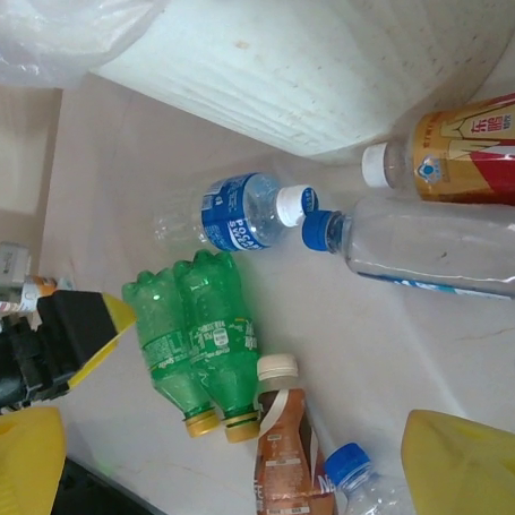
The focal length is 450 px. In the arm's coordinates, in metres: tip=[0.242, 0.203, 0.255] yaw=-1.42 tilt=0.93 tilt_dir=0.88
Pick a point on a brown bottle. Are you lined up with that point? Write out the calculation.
Brown bottle: at (292, 477)
Going straight down, the gripper lands at: (493, 379)
Error right in the picture ≈ -0.118 m
Error up in the picture ≈ -0.069 m
Picture right, in the arm's axes = (cos(yaw), sin(yaw)) = (cos(-1.42), sin(-1.42)) = (0.150, -0.989)
Picture up, in the arm's axes = (-sin(yaw), cos(yaw)) = (0.989, 0.150)
Move = error right × picture right + error up × picture up = -0.118 × (0.150, -0.989) + (-0.069) × (0.989, 0.150) = (-0.086, 0.106) m
Target = tip + move = (0.242, 0.203) + (-0.086, 0.106) = (0.156, 0.309) m
Distance to move = √((-0.086)² + 0.106²) = 0.136 m
Lined up (within 0.02 m)? 0.136 ≥ 0.02, so no
